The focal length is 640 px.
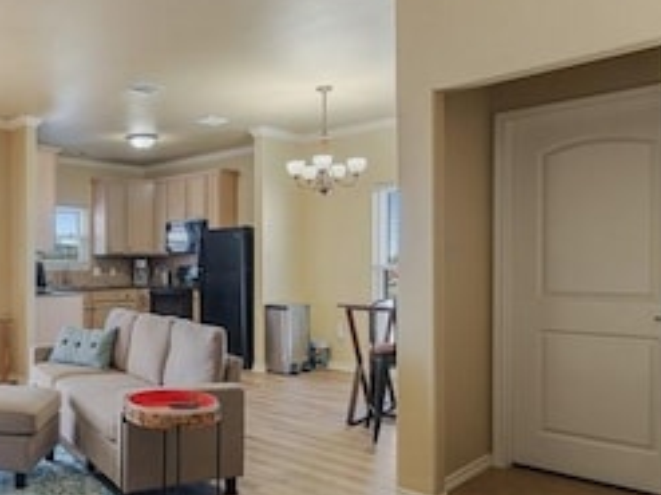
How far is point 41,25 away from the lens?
3.85 metres

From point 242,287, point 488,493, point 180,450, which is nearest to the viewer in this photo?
point 180,450

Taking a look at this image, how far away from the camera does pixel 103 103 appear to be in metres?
5.77

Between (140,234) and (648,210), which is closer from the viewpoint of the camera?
(648,210)

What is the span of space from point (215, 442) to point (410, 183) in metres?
1.71

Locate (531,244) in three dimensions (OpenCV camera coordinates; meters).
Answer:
(1.09, 0.00, 4.33)

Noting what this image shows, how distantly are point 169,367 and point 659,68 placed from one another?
304 centimetres

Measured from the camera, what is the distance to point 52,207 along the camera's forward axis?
6.52 meters

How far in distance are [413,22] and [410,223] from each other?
3.38 feet

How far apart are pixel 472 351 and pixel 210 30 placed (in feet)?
8.57

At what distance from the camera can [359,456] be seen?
4.36 m

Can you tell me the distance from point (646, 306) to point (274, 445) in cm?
231

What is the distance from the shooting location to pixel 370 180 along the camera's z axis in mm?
7667

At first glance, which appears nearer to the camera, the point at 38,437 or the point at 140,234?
the point at 38,437

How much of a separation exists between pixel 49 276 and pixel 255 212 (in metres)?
2.97

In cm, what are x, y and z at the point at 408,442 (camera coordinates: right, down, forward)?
(34, 103, 355)

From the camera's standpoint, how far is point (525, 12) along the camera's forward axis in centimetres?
328

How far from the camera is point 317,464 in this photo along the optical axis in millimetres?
4127

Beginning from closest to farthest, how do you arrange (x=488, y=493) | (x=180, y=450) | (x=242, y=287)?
(x=180, y=450) → (x=488, y=493) → (x=242, y=287)

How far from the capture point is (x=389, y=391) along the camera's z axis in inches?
219

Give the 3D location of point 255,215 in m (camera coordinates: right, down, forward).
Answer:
(-0.96, -0.37, 7.60)

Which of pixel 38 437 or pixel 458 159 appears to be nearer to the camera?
pixel 38 437

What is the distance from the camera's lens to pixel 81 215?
8291 millimetres
